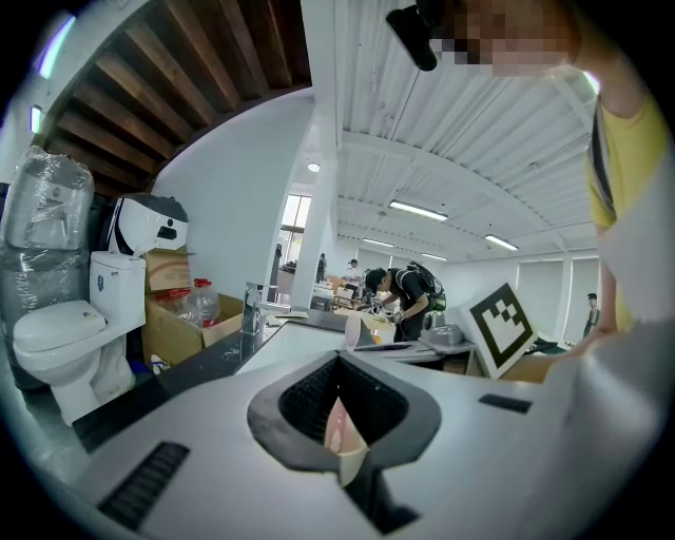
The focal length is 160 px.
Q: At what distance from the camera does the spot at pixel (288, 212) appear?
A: Approximately 5222 mm.
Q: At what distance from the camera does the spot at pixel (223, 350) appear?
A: Approximately 344 mm.
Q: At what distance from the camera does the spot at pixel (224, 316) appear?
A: Approximately 1116 mm.
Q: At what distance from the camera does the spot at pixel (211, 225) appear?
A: Approximately 1076 mm.
